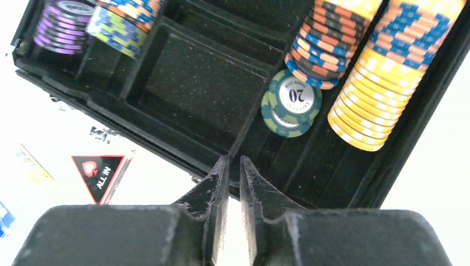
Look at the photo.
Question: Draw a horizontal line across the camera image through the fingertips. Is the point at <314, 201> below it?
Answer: yes

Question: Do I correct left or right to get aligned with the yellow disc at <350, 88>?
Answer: right

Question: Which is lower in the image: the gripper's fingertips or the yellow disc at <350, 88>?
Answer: the gripper's fingertips

